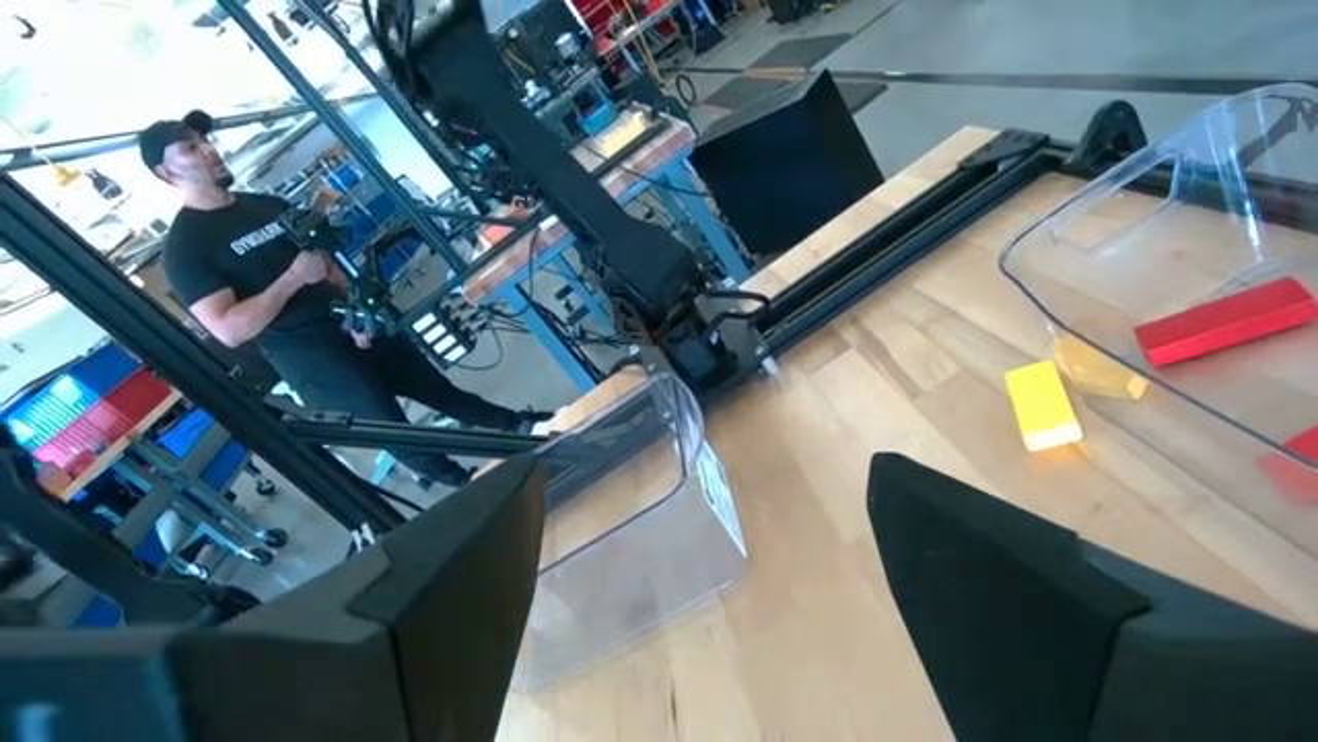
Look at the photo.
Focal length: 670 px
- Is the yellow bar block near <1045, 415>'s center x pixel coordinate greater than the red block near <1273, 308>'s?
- no
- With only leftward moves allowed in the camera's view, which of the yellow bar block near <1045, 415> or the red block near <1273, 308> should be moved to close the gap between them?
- the red block
